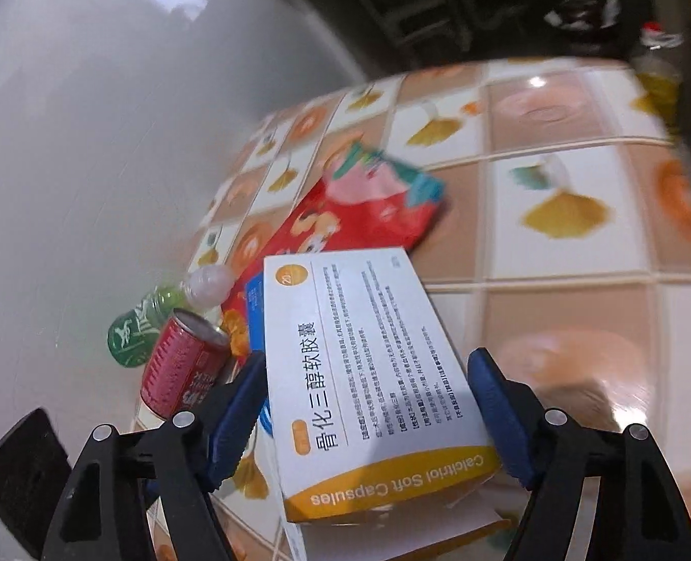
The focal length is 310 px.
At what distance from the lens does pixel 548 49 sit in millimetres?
609

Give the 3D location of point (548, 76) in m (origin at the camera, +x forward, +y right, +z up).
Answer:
(0.177, 0.164, 0.171)

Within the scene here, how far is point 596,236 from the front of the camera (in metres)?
0.121

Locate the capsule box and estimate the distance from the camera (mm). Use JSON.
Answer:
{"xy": [364, 364], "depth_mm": 105}

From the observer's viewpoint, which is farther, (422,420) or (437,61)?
(437,61)

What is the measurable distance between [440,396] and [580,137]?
0.185 m

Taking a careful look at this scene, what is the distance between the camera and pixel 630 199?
0.368ft

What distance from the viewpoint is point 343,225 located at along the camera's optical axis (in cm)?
23.5

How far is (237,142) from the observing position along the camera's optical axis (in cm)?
57.3

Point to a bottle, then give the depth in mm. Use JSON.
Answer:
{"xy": [140, 324], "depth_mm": 284}

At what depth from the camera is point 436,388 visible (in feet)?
0.317

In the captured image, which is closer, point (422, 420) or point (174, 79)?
point (422, 420)

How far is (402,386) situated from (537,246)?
4.23 inches

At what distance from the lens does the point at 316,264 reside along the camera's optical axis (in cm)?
14.5

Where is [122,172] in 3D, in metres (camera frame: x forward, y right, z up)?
(0.383, -0.359, 0.167)

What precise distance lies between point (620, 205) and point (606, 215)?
0.012 metres

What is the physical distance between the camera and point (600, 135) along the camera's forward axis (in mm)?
135

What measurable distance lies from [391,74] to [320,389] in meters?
1.278
